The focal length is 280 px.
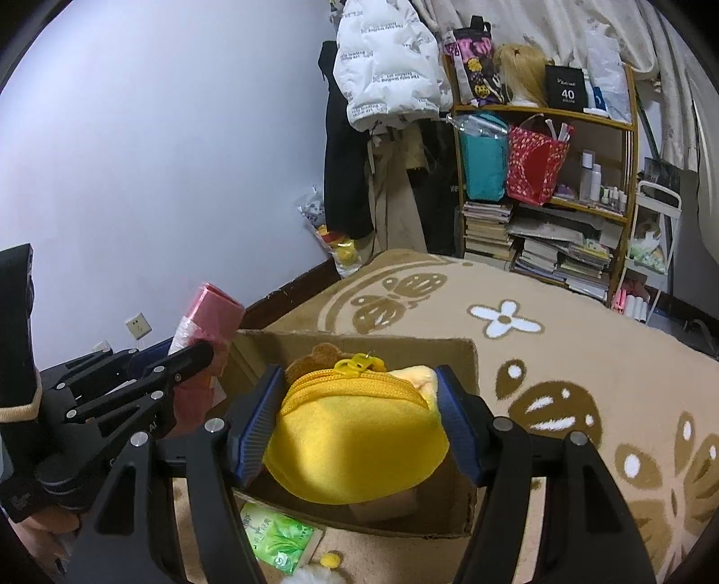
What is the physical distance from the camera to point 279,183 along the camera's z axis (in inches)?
42.10

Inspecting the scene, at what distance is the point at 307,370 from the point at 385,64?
857 millimetres

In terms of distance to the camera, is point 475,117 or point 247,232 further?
point 247,232

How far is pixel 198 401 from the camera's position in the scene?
160mm

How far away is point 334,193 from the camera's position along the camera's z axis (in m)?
1.021

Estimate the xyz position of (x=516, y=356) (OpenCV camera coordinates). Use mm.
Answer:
(194, 72, 297)

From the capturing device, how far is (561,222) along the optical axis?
81.4 cm

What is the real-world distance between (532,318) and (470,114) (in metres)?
0.818

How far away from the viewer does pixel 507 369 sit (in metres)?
0.285

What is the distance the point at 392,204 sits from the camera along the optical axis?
106.4cm

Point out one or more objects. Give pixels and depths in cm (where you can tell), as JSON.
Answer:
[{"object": "yellow plush pouch", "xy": [355, 445], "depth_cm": 8.9}, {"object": "zipper", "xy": [355, 382], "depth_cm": 9.9}, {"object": "tan rug", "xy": [562, 333], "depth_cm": 30.8}, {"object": "green packet", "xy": [279, 535]}]

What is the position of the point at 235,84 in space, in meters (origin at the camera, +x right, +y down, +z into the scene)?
(-0.485, -0.845, 0.767)

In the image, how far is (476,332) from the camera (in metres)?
0.346

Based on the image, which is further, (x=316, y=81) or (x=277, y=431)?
(x=316, y=81)

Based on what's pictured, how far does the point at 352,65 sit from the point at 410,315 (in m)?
0.745

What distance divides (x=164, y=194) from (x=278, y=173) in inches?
19.09

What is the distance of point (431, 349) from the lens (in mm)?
210

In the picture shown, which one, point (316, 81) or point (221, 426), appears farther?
point (316, 81)
